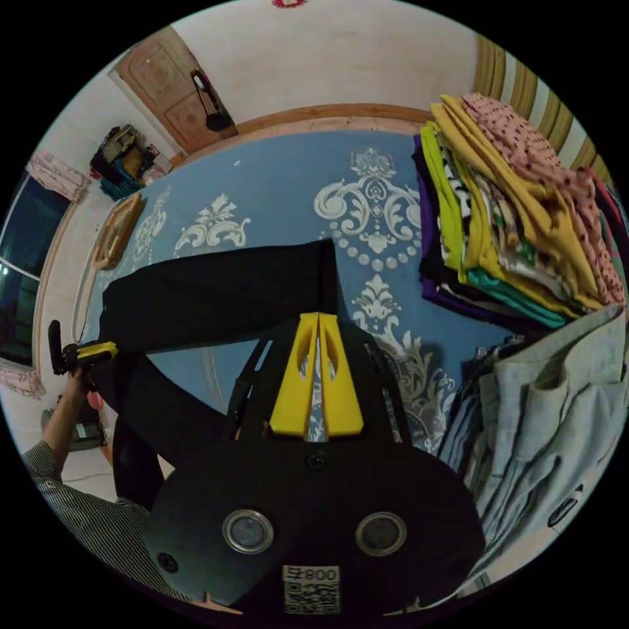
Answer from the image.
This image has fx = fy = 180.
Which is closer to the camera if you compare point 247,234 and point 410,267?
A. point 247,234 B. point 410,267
B.
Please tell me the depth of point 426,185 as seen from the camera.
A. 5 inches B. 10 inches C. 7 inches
B.
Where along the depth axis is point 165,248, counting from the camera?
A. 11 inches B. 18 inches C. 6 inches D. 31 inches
B.
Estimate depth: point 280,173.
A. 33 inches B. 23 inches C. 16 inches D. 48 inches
C.
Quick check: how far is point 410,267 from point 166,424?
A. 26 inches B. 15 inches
A.
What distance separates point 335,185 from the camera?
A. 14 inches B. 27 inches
A.
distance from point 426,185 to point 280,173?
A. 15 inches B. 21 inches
A.
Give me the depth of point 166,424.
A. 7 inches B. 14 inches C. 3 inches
B.
